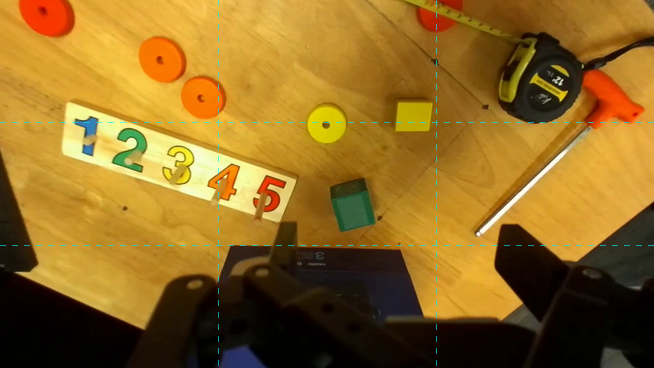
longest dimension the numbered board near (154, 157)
21.8 cm.
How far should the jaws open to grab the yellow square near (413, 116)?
3.3 cm.
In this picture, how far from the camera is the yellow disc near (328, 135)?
35.1 cm.
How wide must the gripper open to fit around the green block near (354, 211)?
3.8 cm.
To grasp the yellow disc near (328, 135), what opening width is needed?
3.6 cm.
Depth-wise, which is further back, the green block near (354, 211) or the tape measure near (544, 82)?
The green block.
